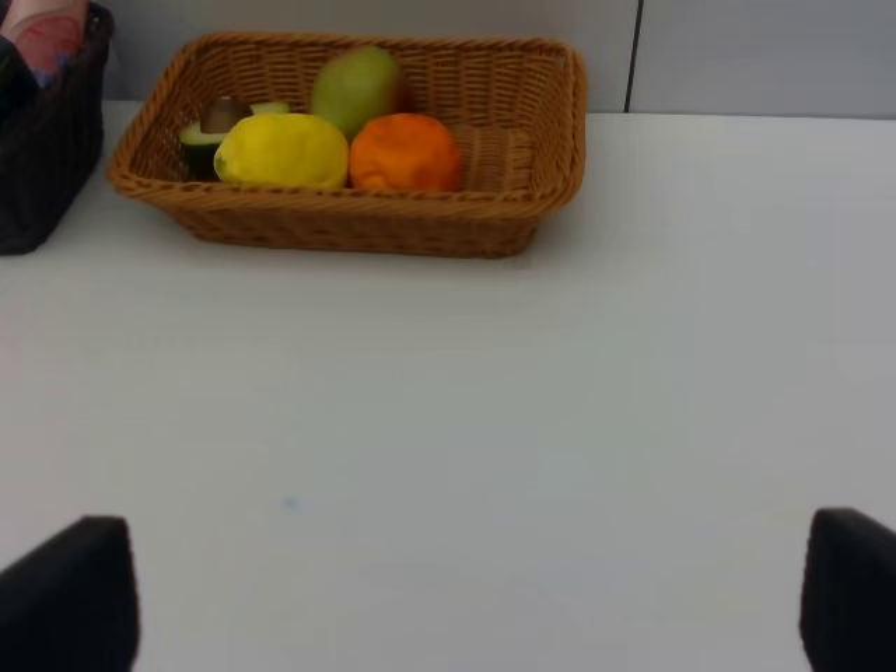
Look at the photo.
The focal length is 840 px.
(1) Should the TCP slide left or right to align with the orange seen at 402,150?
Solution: left
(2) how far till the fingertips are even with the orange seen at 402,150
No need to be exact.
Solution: 44 cm
